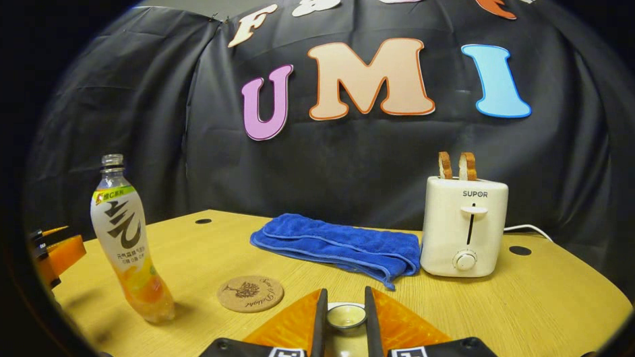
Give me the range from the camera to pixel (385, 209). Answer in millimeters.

679

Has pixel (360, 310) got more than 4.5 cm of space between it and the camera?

Yep

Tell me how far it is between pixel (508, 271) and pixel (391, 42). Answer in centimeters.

85.7

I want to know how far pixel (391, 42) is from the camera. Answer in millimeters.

617

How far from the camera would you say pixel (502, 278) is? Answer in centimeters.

22.8

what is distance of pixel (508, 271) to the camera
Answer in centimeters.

24.4

